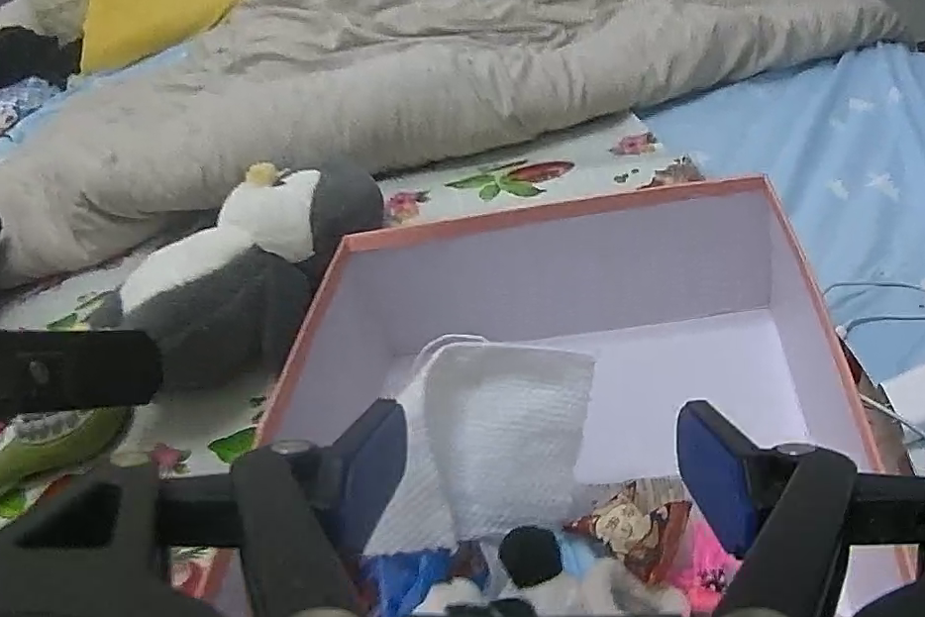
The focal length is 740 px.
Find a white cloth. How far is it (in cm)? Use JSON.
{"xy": [493, 416], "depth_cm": 38.0}
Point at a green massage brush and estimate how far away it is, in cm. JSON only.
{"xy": [48, 443], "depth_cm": 50.6}
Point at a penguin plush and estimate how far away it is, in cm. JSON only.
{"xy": [224, 300], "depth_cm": 53.8}
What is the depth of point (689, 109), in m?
0.815
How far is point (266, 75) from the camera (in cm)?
101.2
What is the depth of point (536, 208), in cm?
50.8
